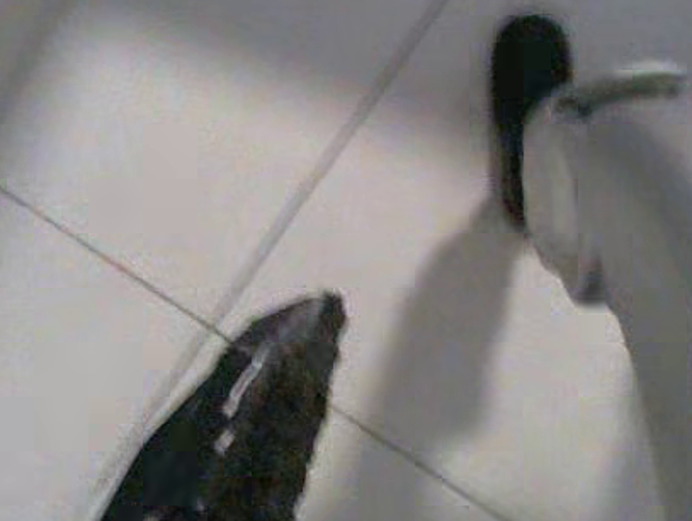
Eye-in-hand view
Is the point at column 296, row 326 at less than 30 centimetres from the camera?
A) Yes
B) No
A
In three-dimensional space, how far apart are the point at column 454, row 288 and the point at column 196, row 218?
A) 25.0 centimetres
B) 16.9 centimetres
A
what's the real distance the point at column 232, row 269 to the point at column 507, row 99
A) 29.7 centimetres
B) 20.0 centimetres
A
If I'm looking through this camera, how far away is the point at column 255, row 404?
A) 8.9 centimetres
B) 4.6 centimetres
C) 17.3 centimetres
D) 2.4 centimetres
A
